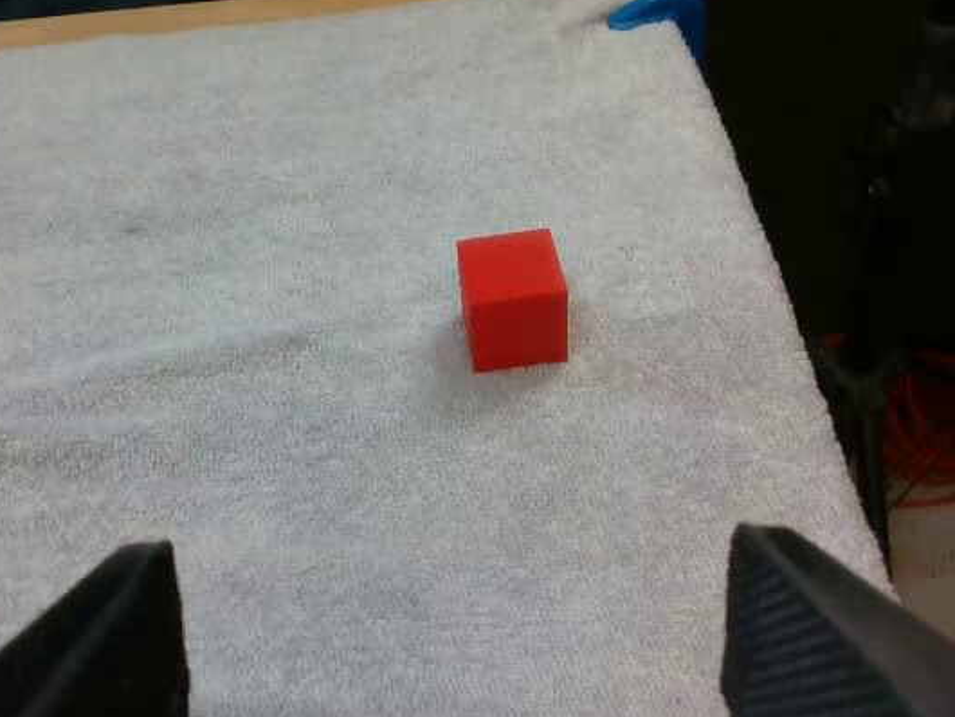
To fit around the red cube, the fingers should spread 40 mm.
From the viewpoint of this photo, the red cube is 432 mm away.
